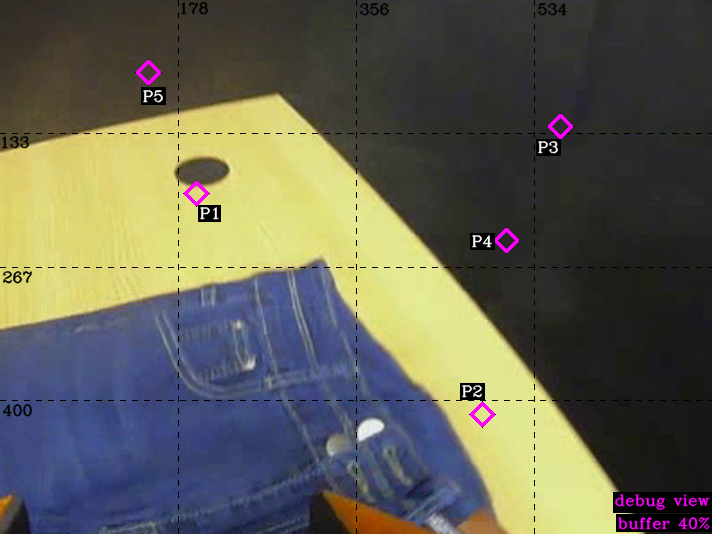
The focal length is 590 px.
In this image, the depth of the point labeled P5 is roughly 547 mm.
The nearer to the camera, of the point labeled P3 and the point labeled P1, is the point labeled P1.
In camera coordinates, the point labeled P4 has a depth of 792 mm.
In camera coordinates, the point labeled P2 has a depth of 355 mm.
